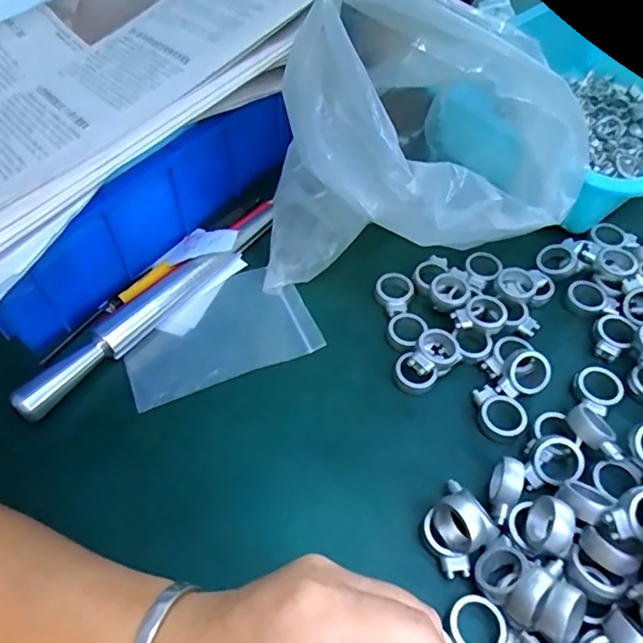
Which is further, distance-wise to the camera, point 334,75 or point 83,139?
point 83,139

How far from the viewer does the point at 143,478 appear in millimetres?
304

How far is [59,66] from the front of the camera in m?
0.354

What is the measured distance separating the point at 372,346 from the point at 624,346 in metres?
0.158

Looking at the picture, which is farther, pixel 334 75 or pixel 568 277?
pixel 568 277

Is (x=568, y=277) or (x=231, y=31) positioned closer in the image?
(x=231, y=31)

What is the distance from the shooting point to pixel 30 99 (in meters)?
0.343

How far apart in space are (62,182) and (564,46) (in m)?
0.506

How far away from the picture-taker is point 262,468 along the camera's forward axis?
0.309 metres

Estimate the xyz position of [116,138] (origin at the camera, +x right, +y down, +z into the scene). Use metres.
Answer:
(-0.115, -0.103, 0.299)

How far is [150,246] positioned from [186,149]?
0.077m

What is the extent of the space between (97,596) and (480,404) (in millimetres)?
223

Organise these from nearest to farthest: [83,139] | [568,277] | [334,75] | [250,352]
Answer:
[334,75] < [83,139] < [250,352] < [568,277]

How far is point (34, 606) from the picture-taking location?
208 mm

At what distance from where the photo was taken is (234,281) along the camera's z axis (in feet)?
1.265

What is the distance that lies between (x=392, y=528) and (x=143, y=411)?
0.158 meters

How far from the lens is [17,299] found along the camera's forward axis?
13.60 inches

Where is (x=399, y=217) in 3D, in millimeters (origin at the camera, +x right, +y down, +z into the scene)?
(41, -54, 286)

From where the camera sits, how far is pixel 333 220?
368 mm

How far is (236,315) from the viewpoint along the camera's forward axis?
36.8cm

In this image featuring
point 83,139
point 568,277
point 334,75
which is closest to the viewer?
point 334,75

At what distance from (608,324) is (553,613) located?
188mm

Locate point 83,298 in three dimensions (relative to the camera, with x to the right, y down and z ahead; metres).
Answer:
(-0.161, -0.016, 0.363)
